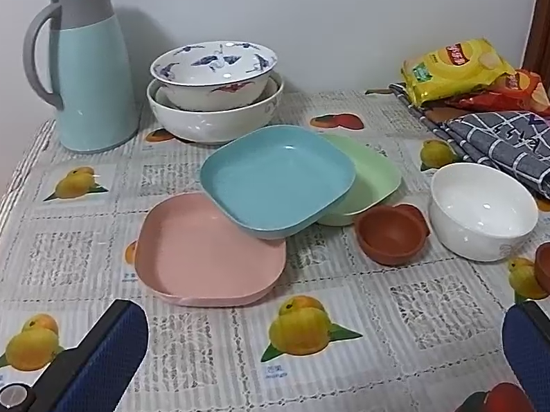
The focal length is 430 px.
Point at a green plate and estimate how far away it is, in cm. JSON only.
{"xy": [377, 178], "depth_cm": 52.3}
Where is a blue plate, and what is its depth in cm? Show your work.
Position in the image: (277, 178)
Opposite edges: (231, 219), (319, 136)
Size in pixels = √((319 − 231)² + (219 − 136)²) = 121 px
Actual size ≈ 13.1 cm
Distance = focal length × actual size / size in pixels = 430 × 13.1 / 121 = 46.6 cm
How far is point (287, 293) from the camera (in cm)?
37.7
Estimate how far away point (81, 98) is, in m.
0.49
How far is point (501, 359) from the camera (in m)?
0.33
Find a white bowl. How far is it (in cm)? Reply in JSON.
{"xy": [481, 212], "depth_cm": 46.6}
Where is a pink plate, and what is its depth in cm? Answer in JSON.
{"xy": [192, 256], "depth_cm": 39.8}
